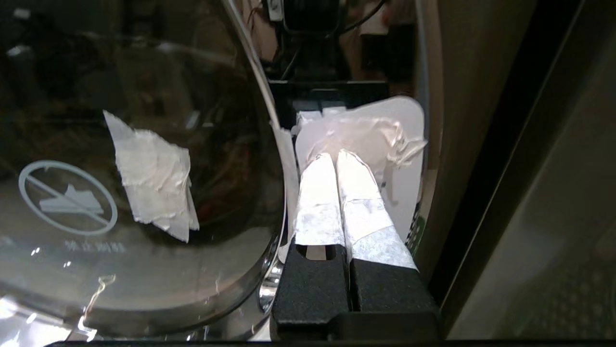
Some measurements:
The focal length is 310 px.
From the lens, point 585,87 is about 17.6 centimeters away.
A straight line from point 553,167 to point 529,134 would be 2.7 centimeters long.
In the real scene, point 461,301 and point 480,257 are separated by 6.6 centimeters, point to point.
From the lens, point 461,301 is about 30.6 centimeters away.
